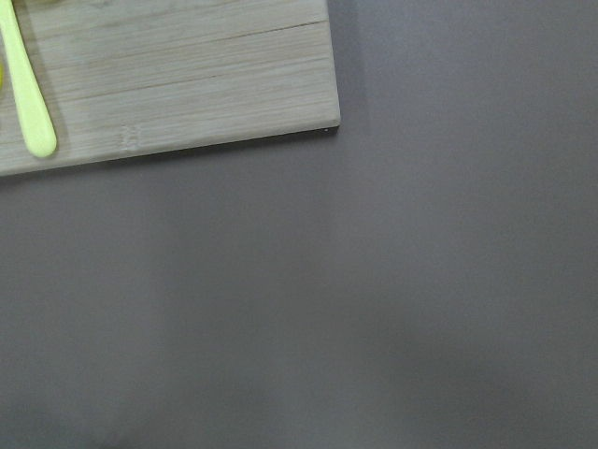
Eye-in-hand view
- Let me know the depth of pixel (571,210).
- 11.0 in
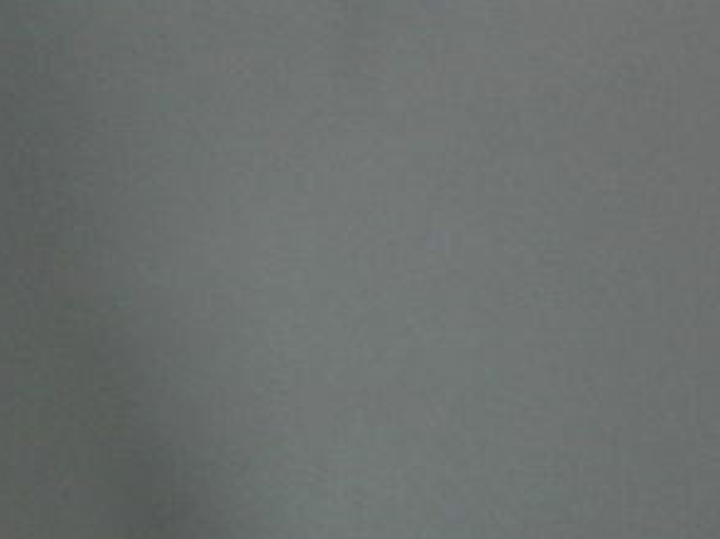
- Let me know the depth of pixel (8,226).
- 14.8 in
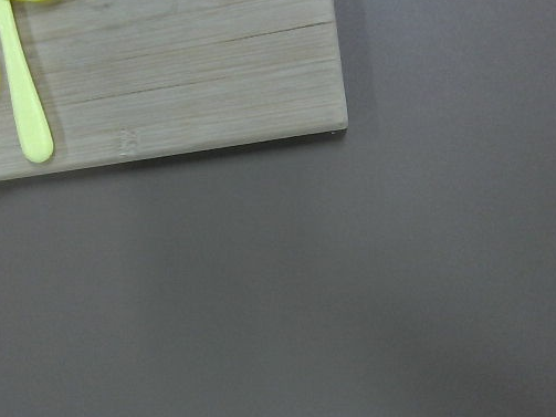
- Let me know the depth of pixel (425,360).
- 12.8 in
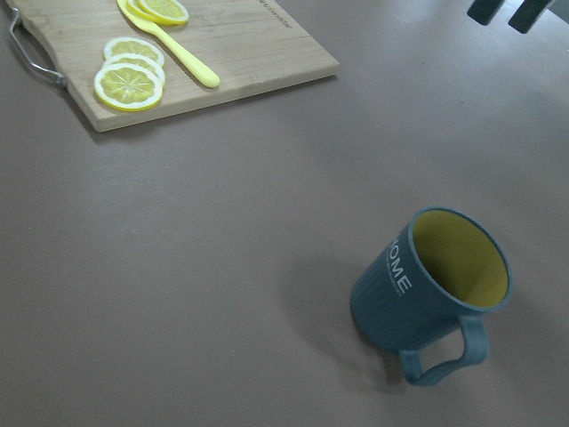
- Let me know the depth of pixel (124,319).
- 10.6 in
